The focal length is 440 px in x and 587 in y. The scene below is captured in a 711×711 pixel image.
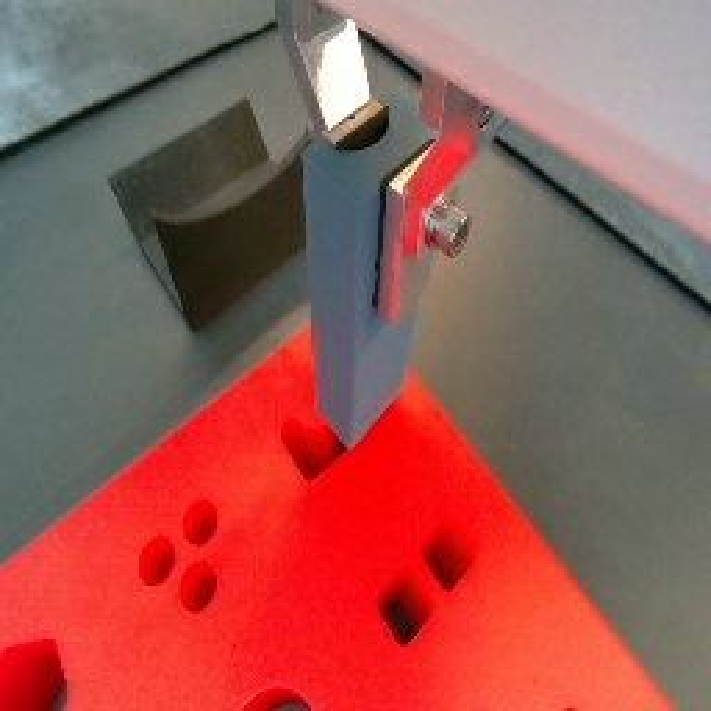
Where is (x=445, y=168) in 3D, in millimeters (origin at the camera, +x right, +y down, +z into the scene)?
(23, -34, 103)

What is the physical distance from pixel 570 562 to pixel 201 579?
0.186 meters

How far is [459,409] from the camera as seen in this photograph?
0.268 meters

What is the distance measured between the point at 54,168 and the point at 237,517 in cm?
32.2

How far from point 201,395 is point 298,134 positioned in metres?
0.212

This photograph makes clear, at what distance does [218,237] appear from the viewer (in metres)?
0.268

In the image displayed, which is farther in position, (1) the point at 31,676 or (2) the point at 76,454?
(2) the point at 76,454

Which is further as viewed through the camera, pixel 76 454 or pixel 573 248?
pixel 573 248

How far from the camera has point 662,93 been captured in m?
0.055

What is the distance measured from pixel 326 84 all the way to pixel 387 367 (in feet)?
0.285

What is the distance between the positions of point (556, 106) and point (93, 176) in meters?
0.397

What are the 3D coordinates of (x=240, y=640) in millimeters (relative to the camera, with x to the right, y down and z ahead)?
(-41, 81, 166)

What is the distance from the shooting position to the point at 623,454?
0.841ft

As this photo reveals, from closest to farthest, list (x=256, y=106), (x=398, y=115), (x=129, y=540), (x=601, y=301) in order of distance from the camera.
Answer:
(x=398, y=115) → (x=129, y=540) → (x=601, y=301) → (x=256, y=106)

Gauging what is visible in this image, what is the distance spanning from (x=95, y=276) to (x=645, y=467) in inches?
14.74

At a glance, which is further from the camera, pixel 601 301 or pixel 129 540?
pixel 601 301

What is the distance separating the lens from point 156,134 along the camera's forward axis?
0.389m

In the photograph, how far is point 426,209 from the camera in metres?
0.113

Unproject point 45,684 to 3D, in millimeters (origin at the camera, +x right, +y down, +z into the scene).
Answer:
(-130, 105, 186)

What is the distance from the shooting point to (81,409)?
0.265 meters

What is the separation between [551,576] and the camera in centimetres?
17.8

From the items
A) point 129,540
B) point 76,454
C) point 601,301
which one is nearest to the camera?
point 129,540

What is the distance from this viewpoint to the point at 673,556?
0.231 m
